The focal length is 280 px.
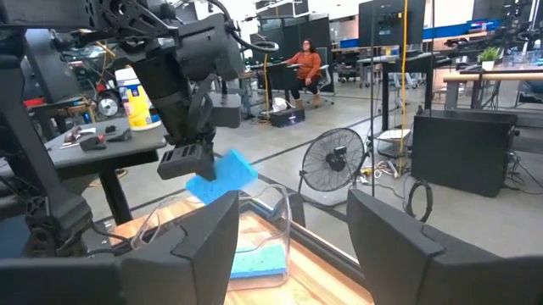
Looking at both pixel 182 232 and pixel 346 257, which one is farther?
pixel 346 257

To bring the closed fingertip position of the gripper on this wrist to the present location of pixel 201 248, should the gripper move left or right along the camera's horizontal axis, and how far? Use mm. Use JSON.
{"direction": "left", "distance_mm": 26}

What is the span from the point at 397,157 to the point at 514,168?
831mm

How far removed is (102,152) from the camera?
0.805 m

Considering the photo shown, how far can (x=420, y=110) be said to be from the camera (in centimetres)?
226.7

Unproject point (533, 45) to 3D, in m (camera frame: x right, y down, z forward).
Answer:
(2.104, -0.867, 2.175)

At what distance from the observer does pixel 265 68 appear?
4.473 m

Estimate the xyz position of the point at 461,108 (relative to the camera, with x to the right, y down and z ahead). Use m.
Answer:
(1.574, -0.369, 2.220)

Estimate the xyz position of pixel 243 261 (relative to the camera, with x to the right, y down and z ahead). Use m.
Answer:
(-0.044, 0.190, 0.485)

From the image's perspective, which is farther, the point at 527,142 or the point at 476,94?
the point at 476,94

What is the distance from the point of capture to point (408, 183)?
2292 millimetres

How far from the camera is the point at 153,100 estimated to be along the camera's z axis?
347 mm

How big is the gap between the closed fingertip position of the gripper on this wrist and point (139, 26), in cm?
29.4

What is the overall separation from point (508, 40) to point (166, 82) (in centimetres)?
282.9

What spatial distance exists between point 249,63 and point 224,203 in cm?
515.8

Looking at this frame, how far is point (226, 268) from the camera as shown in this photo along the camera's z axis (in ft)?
0.281

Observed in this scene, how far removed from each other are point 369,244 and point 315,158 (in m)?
2.026

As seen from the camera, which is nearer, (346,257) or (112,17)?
(112,17)

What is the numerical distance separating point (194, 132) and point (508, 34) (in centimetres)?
282.2

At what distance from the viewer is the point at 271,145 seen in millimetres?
3664

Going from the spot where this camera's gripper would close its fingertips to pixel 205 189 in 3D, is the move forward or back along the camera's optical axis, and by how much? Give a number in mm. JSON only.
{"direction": "forward", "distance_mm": 269}

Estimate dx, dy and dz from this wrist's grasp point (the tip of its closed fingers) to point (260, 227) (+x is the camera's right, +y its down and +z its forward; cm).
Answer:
(-2.8, 14.1, 49.0)

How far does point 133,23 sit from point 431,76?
284.8cm

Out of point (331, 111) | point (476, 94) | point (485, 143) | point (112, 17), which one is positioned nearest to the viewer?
point (112, 17)

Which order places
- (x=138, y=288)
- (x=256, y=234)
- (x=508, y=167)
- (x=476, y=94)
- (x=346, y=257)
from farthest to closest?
(x=476, y=94), (x=508, y=167), (x=256, y=234), (x=346, y=257), (x=138, y=288)

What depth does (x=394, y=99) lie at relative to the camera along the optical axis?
338.3 cm

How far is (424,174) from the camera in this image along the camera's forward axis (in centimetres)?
225.5
